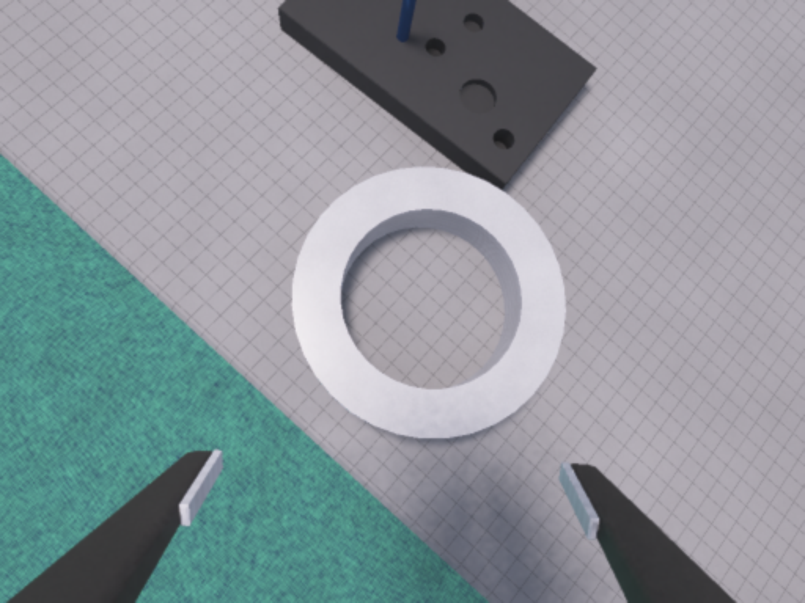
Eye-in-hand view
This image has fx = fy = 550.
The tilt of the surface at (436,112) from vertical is 90 degrees.
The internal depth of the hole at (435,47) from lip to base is 0.3 inches.
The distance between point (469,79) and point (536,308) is 4.5 inches.
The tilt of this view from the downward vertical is 13 degrees.
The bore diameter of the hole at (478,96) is 0.7 inches.
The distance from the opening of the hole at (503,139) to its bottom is 0.5 inches.
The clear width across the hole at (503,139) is 0.4 inches.
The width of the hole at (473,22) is 0.4 inches.
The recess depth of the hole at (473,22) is 0.2 inches.
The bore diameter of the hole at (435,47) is 0.4 inches.
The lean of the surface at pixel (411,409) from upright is 90 degrees.
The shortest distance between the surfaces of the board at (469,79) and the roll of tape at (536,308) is 0.3 inches.
